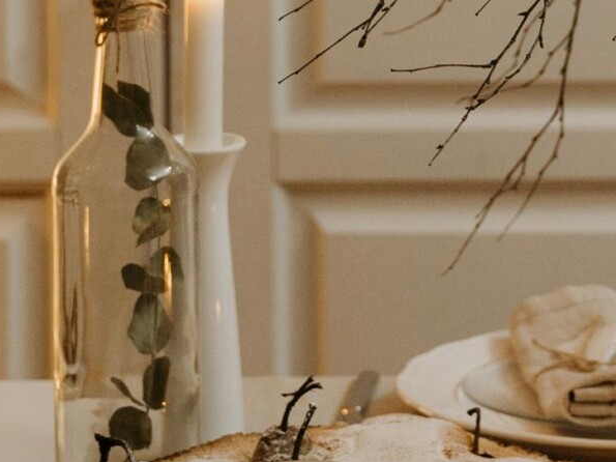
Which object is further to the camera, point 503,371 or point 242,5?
point 242,5

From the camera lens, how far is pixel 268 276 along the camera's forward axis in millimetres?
2302

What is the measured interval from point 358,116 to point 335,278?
0.68 ft

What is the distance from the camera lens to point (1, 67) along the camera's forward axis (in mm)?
2294

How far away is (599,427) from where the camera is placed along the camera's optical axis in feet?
3.76

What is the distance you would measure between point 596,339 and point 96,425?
13.5 inches

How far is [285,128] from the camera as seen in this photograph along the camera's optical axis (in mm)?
2266

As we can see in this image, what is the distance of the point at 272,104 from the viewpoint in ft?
7.46

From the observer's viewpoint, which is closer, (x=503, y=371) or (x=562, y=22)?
(x=503, y=371)

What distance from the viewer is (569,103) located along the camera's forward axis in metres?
2.24

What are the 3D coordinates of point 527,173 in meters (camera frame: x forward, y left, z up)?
(2.25, -0.28, 0.07)

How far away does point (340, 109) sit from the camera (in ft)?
7.47

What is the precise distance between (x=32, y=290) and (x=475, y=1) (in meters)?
0.67

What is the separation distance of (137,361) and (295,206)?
1252 millimetres

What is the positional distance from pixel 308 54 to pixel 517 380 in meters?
1.09

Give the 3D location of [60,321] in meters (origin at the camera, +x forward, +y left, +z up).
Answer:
(1.06, 0.14, -0.05)

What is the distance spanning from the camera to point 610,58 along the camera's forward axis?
221 centimetres

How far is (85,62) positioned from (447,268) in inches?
20.5

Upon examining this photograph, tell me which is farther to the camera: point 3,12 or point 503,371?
point 3,12

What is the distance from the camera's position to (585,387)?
116 centimetres

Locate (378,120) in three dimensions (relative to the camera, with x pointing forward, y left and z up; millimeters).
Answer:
(2267, -88, 139)
